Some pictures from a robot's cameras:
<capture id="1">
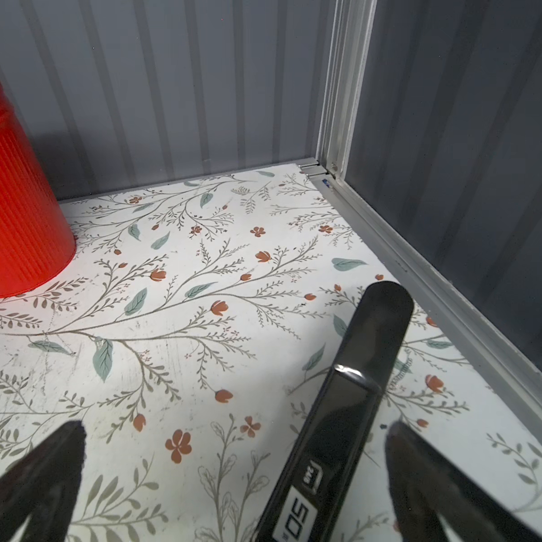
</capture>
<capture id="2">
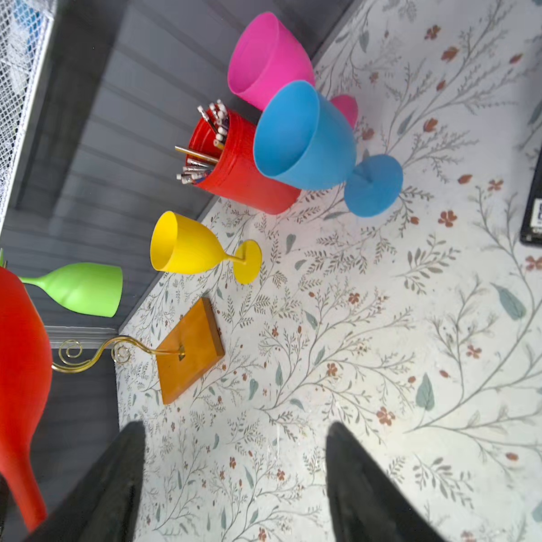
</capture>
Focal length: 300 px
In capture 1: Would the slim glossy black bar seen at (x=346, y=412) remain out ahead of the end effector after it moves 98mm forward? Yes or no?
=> No
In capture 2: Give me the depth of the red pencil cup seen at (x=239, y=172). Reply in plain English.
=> Relative to the camera, the red pencil cup seen at (x=239, y=172) sits at a depth of 407mm.
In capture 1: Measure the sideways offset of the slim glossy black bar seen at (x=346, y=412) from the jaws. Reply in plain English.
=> The sideways correction needed to align the end effector with the slim glossy black bar seen at (x=346, y=412) is 56mm right.
